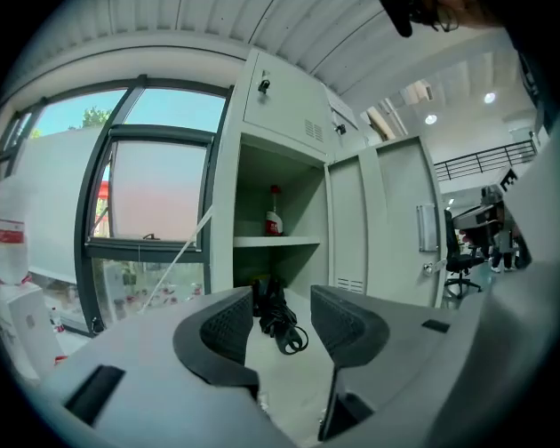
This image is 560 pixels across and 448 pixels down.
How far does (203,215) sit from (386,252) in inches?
43.39

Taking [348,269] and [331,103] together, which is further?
[331,103]

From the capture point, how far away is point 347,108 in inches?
21.49

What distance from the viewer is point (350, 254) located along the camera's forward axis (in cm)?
30.2

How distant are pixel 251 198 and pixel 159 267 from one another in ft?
2.659

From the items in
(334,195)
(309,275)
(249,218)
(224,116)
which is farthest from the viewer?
(224,116)

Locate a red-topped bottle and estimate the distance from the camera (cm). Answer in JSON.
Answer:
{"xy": [274, 214], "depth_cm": 57.2}

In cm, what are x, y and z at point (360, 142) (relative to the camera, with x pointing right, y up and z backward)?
(39.9, 40.7, -54.7)

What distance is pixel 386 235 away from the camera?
0.240m

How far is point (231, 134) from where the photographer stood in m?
0.239

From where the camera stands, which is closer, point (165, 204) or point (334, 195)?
point (334, 195)

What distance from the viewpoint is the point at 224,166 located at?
9.13 inches

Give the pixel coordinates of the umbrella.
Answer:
[279,319]

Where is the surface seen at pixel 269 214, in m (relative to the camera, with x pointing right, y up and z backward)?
(-0.045, 0.041, -0.581)

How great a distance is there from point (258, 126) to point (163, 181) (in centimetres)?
106.1

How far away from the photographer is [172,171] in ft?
2.876

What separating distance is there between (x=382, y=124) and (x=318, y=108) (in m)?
6.630

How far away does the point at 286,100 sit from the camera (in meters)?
0.328

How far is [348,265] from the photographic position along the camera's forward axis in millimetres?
303
